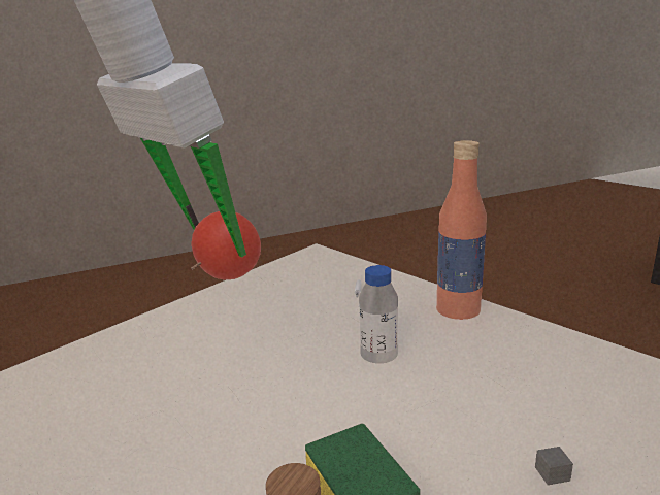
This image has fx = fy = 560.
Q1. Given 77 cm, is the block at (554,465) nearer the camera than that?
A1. Yes

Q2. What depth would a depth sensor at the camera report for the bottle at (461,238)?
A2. 70 cm

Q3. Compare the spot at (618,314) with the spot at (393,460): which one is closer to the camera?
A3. The spot at (393,460)

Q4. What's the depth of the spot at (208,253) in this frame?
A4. 50 cm

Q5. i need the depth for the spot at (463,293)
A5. 73 cm

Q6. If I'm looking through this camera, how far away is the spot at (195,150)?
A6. 44 cm

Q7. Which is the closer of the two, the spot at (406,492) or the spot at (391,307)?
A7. The spot at (406,492)

